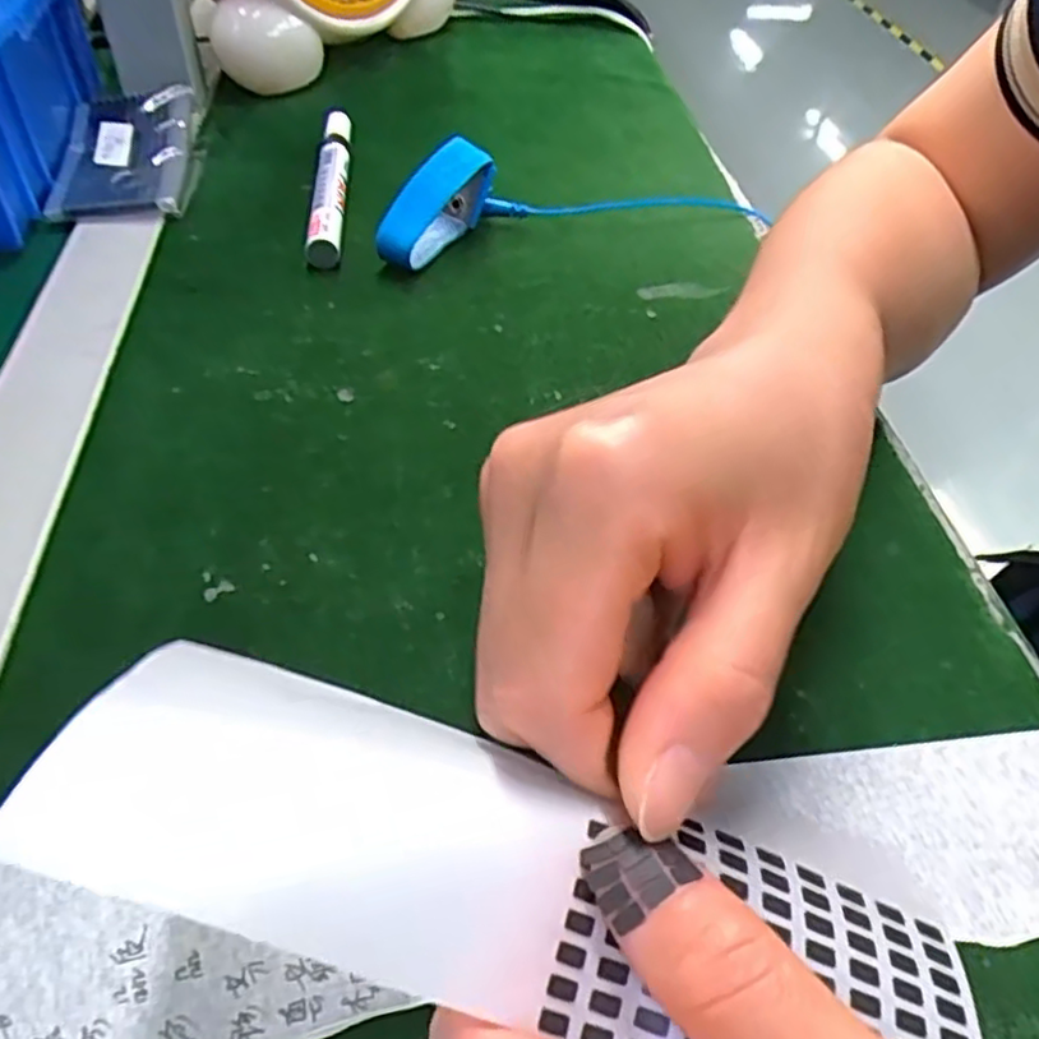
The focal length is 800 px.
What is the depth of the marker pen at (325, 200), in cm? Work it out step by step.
Edges: (337, 109), (320, 270)
Physical span across the line of sight ≈ 8.3 cm
Apparent span = sqrt((337 - 320)^2 + (270 - 109)^2) = 162 px
Distance from the camera = focal length * physical span / apparent span = 800 * 8.3 / 162 = 41.0 cm
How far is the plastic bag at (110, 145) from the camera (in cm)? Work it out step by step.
Edges: (58, 171), (191, 171)
Physical span across the line of sight ≈ 6.8 cm
Apparent span = 191 - 58 = 133 px
Distance from the camera = focal length * physical span / apparent span = 800 * 6.8 / 133 = 40.9 cm
